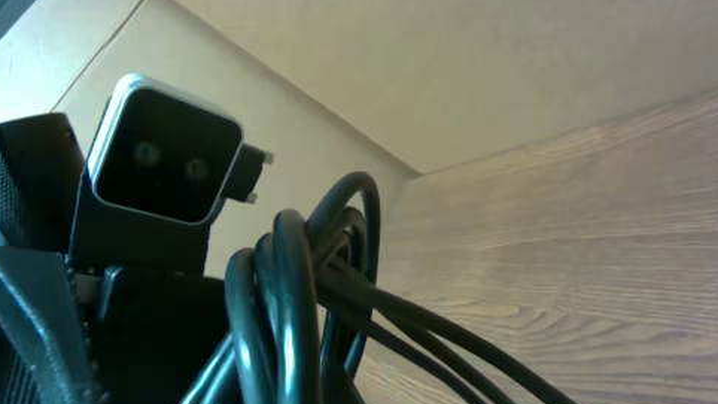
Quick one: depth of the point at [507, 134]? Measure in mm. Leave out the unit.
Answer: 750
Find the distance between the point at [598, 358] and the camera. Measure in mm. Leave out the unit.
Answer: 454
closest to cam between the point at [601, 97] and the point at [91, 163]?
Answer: point at [91, 163]
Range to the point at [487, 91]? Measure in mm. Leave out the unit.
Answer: 682
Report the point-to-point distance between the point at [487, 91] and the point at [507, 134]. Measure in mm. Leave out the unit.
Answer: 96
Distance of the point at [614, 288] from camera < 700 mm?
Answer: yes
